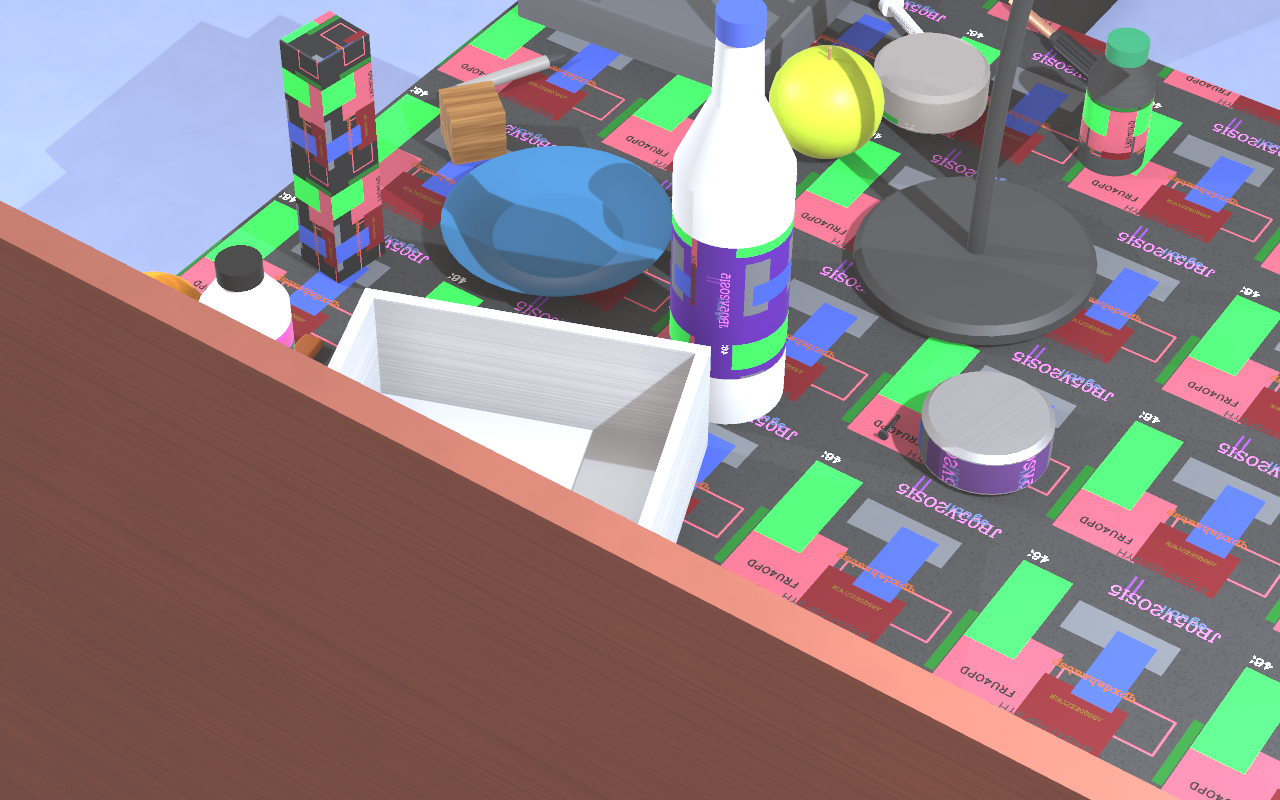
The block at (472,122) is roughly 5 cm across.
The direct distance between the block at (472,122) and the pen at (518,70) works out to 10 cm.
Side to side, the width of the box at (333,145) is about 6 cm.
